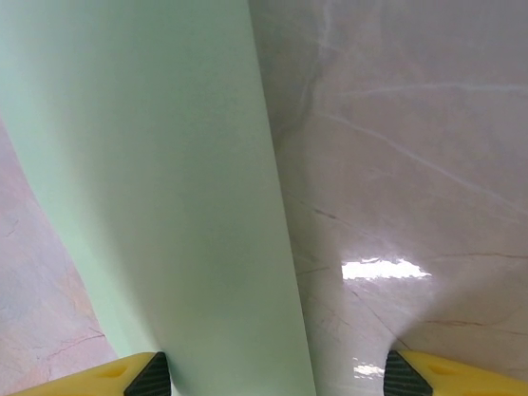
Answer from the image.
What's the move from fingertips to the sheet at (160, 190), per gripper axis (cm)? left 2.8cm, up 4.0cm, forward 1.9cm
